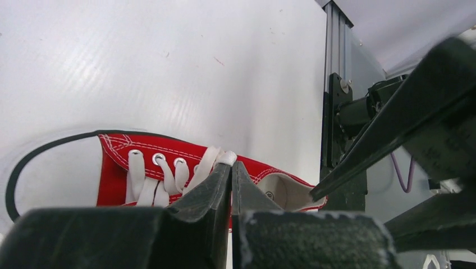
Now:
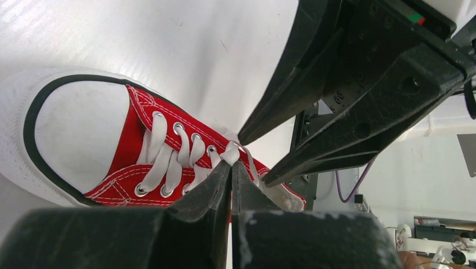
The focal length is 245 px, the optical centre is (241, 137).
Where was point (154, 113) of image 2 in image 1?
[129, 153]
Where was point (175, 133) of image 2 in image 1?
[156, 164]
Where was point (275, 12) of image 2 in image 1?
[276, 10]
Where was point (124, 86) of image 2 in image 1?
[96, 137]
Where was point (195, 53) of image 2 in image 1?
[186, 80]
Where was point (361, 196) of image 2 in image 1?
[434, 181]
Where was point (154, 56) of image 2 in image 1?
[142, 95]
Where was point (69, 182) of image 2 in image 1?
hidden
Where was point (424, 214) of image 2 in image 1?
out of view
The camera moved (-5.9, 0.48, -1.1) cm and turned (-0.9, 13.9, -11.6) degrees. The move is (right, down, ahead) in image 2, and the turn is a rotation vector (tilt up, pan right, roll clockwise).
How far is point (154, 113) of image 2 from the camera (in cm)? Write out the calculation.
Same point in image 1: (129, 153)
Lens distortion: small
With the camera's turn undone = (129, 153) rotated by (0.9, -13.9, 11.6) degrees = (46, 118)
Parallax in x = 46 - 154 = -108 px
Pixels from centre = 46 - 241 = -195 px
Depth = (focal length * move right - pixels from centre * move ahead) / parallax = (245 * (-5.9) - (-195) * (-1.1)) / (-108) = (-1445.5 - 214.5) / (-108) = -1660 / (-108) = 15.4 cm
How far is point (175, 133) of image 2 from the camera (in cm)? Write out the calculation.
Same point in image 1: (156, 164)
Lens distortion: small
With the camera's turn undone = (156, 164) rotated by (0.9, -13.9, 11.6) degrees = (78, 137)
Parallax in x = 78 - 175 = -97 px
Pixels from centre = 78 - 241 = -163 px
Depth = (focal length * move right - pixels from centre * move ahead) / parallax = (245 * (-5.9) - (-163) * (-1.1)) / (-97) = (-1445.5 - 179.3) / (-97) = -1624.8 / (-97) = 16.8 cm
